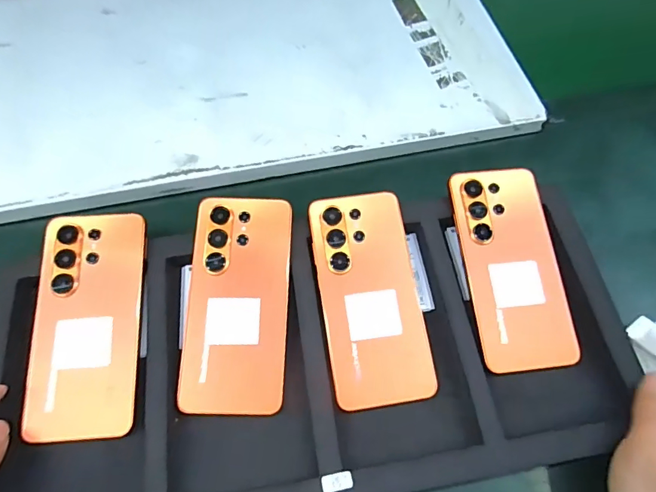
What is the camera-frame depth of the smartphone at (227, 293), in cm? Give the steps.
Edges: (240, 198), (229, 415)
True size across the line of sight ≈ 17.0 cm
Size in the image = √((240 - 229)² + (415 - 198)²) = 217 px
Focal length ≈ 450 px
Distance from the camera = focal length · true size / size in the image = 450 · 17.0 / 217 = 35.3 cm
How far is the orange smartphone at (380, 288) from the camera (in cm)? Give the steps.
Edges: (354, 195), (389, 405)
True size across the line of sight ≈ 17.0 cm
Size in the image = √((389 - 354)² + (405 - 195)²) = 213 px
Distance from the camera = focal length · true size / size in the image = 450 · 17.0 / 213 = 35.9 cm
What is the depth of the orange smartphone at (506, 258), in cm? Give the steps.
Edges: (490, 170), (535, 370)
True size across the line of sight ≈ 17.2 cm
Size in the image = √((535 - 490)² + (370 - 170)²) = 205 px
Distance from the camera = focal length · true size / size in the image = 450 · 17.2 / 205 = 37.8 cm
